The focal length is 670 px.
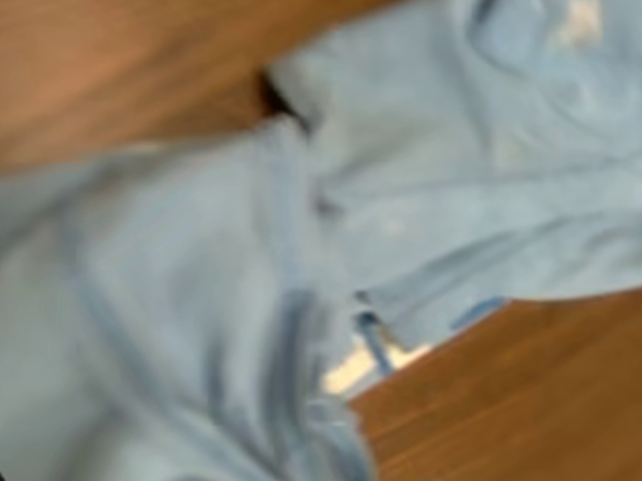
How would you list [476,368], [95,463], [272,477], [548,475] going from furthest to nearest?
[548,475]
[476,368]
[272,477]
[95,463]

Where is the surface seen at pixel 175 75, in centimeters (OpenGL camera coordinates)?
(-5.5, 6.3, -25.0)

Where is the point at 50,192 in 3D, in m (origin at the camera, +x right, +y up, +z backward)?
(-0.097, 0.018, -0.229)

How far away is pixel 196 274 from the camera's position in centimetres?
25.1

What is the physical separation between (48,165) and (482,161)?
17.8cm

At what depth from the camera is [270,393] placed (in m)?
0.257

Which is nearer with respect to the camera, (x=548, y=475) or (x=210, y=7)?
(x=210, y=7)

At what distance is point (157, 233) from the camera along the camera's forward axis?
0.806 ft

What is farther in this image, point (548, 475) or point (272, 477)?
point (548, 475)

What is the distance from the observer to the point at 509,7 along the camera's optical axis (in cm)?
29.5

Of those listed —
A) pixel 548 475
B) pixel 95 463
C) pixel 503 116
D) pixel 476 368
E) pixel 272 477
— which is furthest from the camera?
pixel 548 475

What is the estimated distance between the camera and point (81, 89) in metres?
0.232

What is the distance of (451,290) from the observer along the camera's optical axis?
0.300 metres

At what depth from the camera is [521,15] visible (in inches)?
11.70

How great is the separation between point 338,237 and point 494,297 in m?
0.086

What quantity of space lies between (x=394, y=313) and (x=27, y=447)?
0.155 m

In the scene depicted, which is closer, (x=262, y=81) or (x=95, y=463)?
(x=95, y=463)

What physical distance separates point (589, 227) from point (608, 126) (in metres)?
0.047

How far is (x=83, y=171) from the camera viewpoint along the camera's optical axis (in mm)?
234

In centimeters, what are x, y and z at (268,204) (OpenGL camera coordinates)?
(-2.1, 1.4, -26.3)

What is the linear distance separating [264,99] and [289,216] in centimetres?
4.8

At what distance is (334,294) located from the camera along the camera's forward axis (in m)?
0.270

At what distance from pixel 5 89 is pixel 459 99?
0.180 meters
